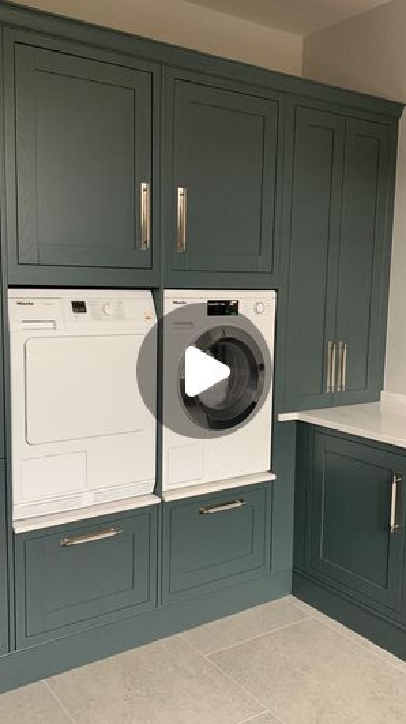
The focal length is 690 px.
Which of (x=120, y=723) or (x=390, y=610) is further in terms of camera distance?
(x=390, y=610)

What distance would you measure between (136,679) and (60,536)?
1.97 feet

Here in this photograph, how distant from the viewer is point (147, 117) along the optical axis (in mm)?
2493

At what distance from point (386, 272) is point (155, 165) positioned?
132 centimetres

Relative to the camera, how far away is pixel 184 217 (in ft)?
8.60

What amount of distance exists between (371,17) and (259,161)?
1.12 metres

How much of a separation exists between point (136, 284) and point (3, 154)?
64cm

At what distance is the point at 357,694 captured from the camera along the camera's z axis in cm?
243

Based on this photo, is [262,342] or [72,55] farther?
[262,342]

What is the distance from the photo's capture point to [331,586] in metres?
2.96

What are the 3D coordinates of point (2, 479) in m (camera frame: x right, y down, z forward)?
(-0.68, 0.40, 2.33)

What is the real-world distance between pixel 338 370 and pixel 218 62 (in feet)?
4.65

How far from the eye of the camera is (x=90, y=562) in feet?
8.36

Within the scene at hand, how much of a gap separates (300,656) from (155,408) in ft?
3.69

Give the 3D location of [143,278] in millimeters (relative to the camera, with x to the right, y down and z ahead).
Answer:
(-221, -309, 2557)

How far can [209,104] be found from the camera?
2636 mm

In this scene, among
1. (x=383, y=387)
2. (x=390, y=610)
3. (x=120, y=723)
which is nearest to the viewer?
(x=120, y=723)

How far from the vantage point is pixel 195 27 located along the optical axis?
129 inches

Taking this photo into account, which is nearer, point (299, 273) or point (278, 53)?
point (299, 273)

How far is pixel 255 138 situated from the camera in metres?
2.78

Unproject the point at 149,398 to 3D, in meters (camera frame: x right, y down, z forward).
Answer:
(-0.21, 0.14, 2.62)

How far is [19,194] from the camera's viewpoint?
2.27 m

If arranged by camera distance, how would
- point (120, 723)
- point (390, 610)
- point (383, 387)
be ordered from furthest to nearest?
point (383, 387) → point (390, 610) → point (120, 723)
